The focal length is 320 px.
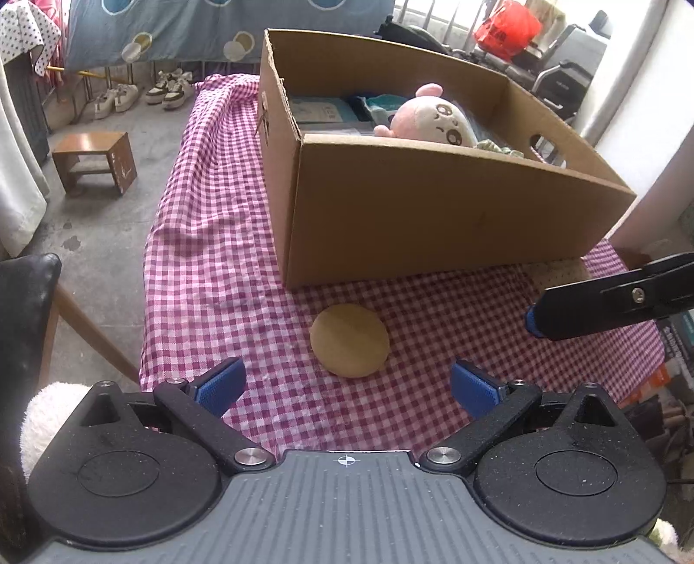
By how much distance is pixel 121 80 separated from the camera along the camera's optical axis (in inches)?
46.35

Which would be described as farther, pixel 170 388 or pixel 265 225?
pixel 265 225

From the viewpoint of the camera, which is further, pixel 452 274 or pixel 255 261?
pixel 452 274

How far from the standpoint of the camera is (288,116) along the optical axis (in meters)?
0.143

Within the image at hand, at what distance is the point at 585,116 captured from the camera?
0.836 m

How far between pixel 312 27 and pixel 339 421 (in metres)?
1.727

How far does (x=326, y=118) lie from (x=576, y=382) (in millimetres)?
368

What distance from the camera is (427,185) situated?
6.67 inches

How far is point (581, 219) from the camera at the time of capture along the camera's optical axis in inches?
9.75

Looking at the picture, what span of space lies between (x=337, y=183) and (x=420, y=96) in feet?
0.778

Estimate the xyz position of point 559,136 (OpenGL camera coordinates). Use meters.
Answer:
(0.281, 0.200, -0.333)

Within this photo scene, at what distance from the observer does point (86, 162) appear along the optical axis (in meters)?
0.766

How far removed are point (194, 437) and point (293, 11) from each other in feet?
5.722

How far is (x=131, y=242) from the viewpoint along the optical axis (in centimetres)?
75.1

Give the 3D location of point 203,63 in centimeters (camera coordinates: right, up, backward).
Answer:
(-74.8, 115.0, -126.6)

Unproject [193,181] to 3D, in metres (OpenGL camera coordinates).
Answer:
(-0.131, 0.089, -0.244)

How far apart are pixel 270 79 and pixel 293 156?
119 mm

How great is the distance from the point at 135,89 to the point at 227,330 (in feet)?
5.701

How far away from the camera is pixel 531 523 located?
0.124 ft

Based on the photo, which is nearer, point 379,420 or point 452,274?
point 379,420

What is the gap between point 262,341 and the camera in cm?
19.5

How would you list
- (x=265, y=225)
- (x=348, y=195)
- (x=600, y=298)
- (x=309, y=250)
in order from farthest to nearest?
(x=265, y=225) > (x=309, y=250) > (x=348, y=195) > (x=600, y=298)

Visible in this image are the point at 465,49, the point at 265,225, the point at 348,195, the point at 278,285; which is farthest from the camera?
the point at 465,49
